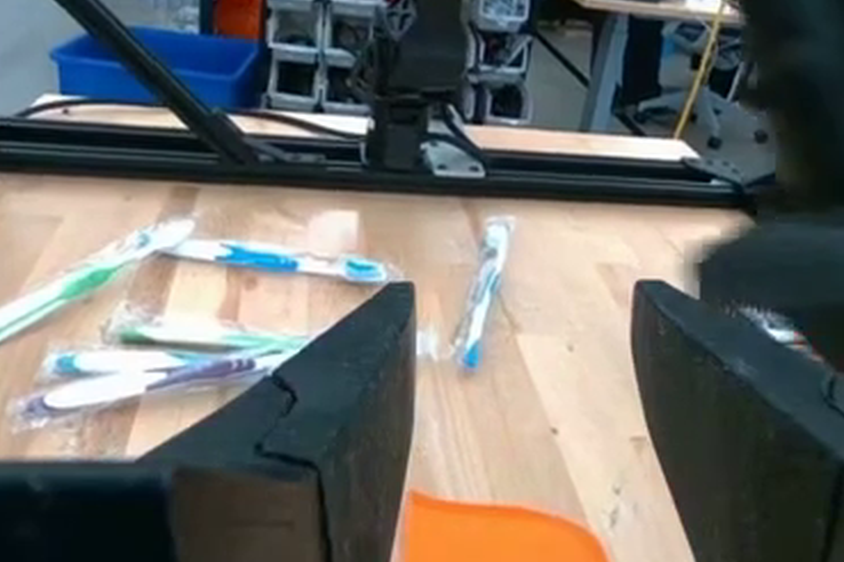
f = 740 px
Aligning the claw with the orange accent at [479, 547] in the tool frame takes 3 mm to the right and 231 mm down.
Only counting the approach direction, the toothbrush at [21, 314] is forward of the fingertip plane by 292 mm.
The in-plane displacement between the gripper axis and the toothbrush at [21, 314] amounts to 271 mm to the left and 175 mm down.
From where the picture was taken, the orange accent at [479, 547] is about 352 mm away.
